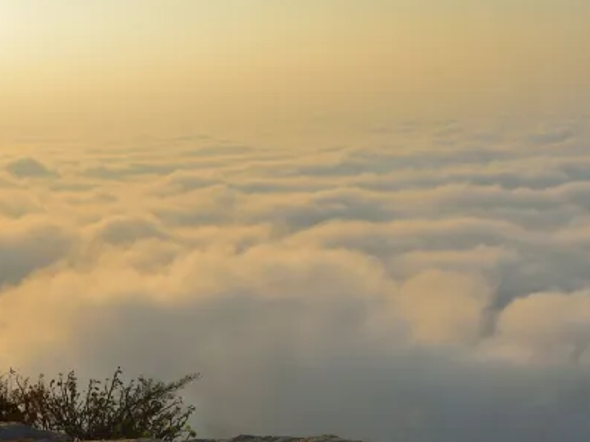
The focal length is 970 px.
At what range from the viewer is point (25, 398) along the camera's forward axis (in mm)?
14609

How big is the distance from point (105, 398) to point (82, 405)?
1.23 ft

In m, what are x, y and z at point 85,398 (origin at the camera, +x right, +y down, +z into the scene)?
(-3.19, 2.70, 14.50)

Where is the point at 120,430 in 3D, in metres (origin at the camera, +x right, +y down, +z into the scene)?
(-2.56, 3.09, 14.03)

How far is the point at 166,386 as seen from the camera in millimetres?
15663

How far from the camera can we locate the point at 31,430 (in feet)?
37.9

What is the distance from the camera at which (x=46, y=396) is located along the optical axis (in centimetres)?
1442

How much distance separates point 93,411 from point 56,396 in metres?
0.62

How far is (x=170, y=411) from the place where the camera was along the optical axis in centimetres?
1501

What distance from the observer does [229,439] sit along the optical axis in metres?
10.6

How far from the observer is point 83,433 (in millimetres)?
14073

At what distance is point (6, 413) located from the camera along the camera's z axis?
14.8m

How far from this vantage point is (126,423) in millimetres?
14219

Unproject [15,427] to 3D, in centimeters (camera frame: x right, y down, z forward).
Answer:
(-343, 254, 1167)
